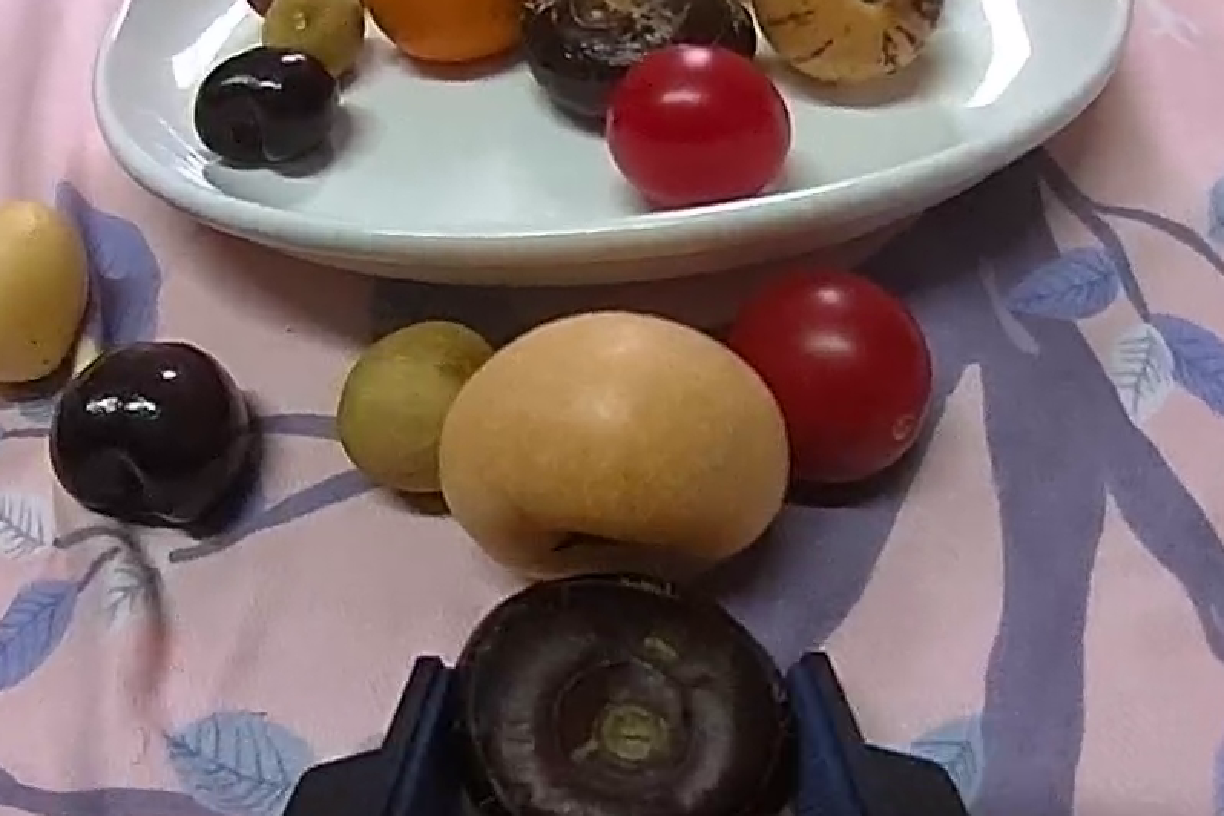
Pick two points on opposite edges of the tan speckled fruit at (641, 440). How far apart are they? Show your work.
Actual size ~ 4.3 cm
Endpoints: (440, 450), (784, 433)
Size in pixels = sqrt((784 - 440)**2 + (450 - 433)**2) = 344 px
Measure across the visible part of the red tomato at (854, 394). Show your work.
Actual size ~ 3.1 cm
Endpoints: (794, 274), (890, 466)
Size in pixels = sqrt((890 - 794)**2 + (466 - 274)**2) = 215 px
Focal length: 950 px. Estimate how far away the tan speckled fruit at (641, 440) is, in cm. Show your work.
Distance from the camera = focal length * actual size / size in pixels = 950 * 4.3 / 344 = 11.9 cm
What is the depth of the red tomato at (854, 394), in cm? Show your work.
Distance from the camera = focal length * actual size / size in pixels = 950 * 3.1 / 215 = 13.7 cm
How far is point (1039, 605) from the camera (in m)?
0.129
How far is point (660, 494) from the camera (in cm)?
10.8
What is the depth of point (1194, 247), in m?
0.164
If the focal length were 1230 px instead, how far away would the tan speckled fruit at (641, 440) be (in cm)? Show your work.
Distance from the camera = focal length * actual size / size in pixels = 1230 * 4.3 / 344 = 15.4 cm
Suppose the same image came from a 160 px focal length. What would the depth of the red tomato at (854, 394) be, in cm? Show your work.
Distance from the camera = focal length * actual size / size in pixels = 160 * 3.1 / 215 = 2.3 cm
